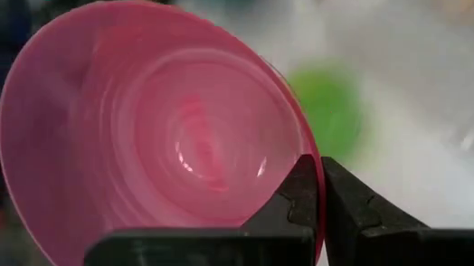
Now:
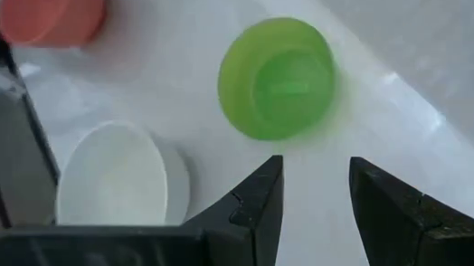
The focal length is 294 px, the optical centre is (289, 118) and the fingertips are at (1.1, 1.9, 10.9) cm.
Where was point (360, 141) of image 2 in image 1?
[387, 175]
